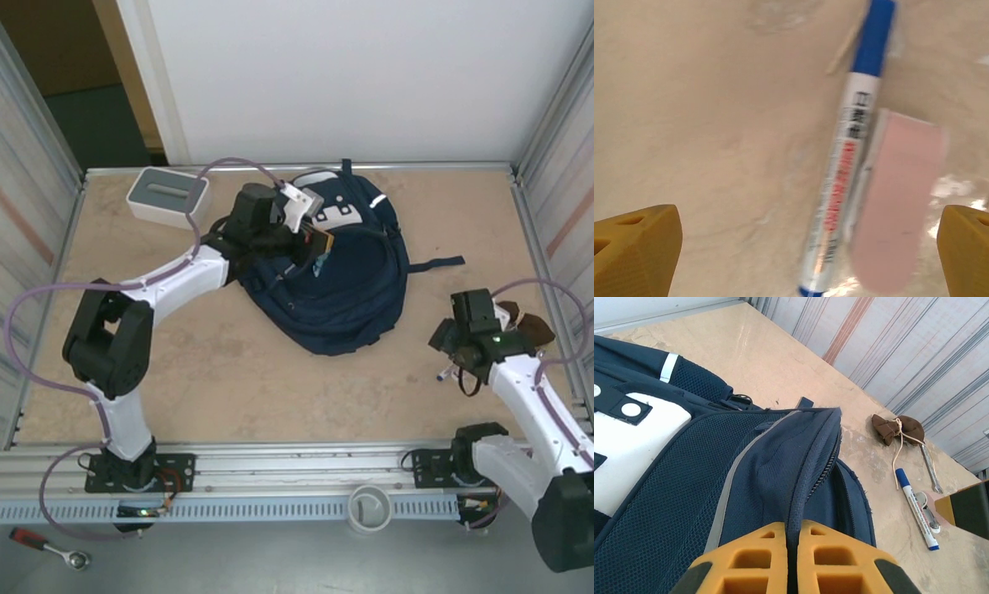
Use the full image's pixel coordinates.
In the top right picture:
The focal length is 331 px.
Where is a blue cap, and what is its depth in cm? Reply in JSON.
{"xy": [873, 37], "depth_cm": 14.4}
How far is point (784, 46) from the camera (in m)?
0.162
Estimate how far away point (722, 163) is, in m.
0.164
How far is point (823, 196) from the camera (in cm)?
15.0
